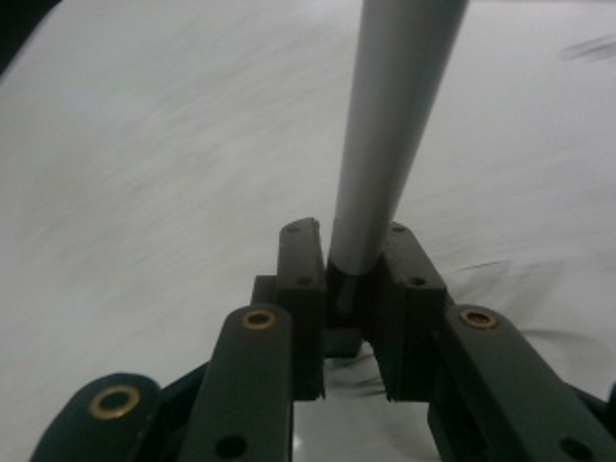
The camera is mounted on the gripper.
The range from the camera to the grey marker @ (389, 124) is 58 mm.
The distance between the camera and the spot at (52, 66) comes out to 273 mm.
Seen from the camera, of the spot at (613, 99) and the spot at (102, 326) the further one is the spot at (102, 326).
